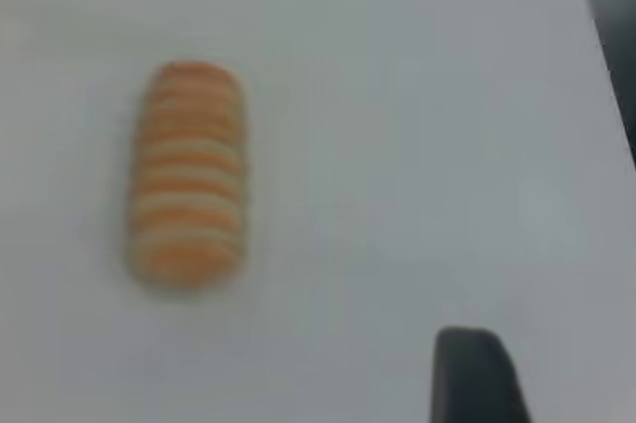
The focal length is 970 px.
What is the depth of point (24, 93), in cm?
57.0
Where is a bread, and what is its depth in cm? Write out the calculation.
Location: (186, 212)
Endpoints: (134, 173), (246, 175)
Size in pixels = sqrt((246 - 134)^2 + (175 - 173)^2) = 112 px
True size: about 5.9 cm
Distance = focal length * true size / size in pixels = 970 * 5.9 / 112 = 51.1 cm
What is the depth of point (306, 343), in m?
0.49
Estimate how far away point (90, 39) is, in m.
0.61
